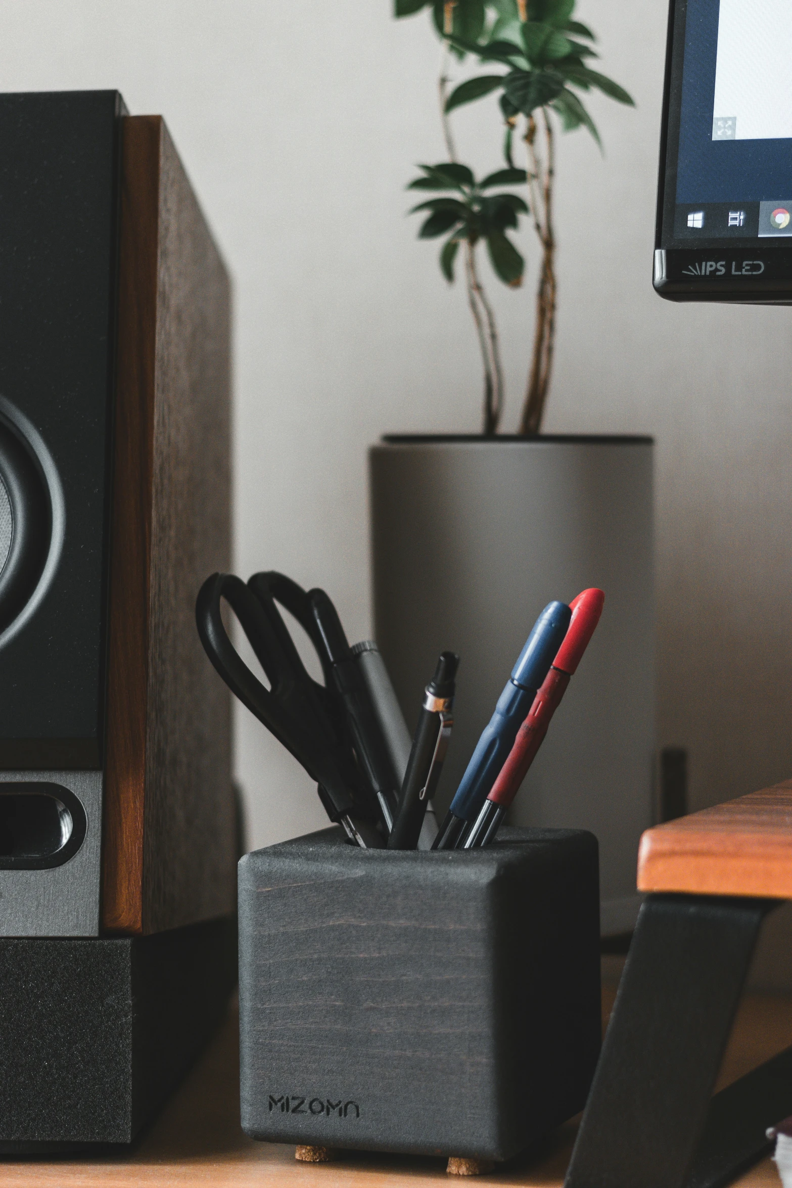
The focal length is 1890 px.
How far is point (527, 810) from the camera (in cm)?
67.3
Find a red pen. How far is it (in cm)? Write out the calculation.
Location: (538, 718)
Opposite edges: (474, 849), (597, 589)
Size in the image = sqrt((597 - 474)**2 + (849 - 589)**2) = 288 px
True size ~ 8.6 cm
Depth = focal length * true size / size in the image = 1890 * 8.6 / 288 = 56.4 cm
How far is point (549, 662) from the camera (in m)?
0.565
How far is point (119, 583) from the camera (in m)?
0.556
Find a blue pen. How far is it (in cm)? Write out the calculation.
Location: (504, 724)
Opposite edges: (444, 847), (563, 602)
Size in the image = sqrt((563 - 444)**2 + (847 - 602)**2) = 272 px
True size ~ 8.3 cm
Depth = focal length * true size / size in the image = 1890 * 8.3 / 272 = 57.7 cm
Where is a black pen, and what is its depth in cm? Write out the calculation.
Location: (355, 703)
Opposite edges: (315, 589), (391, 827)
Size in the image = sqrt((391 - 315)**2 + (827 - 589)**2) = 250 px
True size ~ 8.1 cm
Depth = focal length * true size / size in the image = 1890 * 8.1 / 250 = 61.2 cm
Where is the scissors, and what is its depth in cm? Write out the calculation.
Location: (286, 695)
Opposite edges: (213, 574), (379, 847)
Size in the image = sqrt((379 - 213)**2 + (847 - 574)**2) = 320 px
True size ~ 10.1 cm
Depth = focal length * true size / size in the image = 1890 * 10.1 / 320 = 59.7 cm
